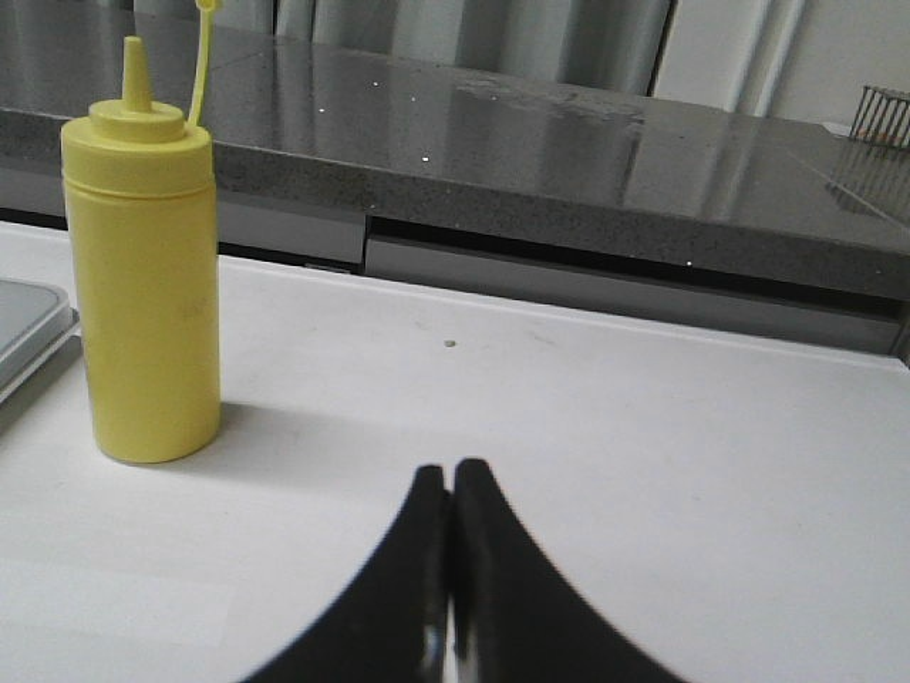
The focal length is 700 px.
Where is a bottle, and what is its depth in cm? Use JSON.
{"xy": [137, 164], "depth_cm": 28.8}
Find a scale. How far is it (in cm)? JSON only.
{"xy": [39, 320], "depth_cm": 39.4}
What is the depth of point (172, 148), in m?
0.29
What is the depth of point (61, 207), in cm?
59.2
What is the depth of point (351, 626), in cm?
6.9
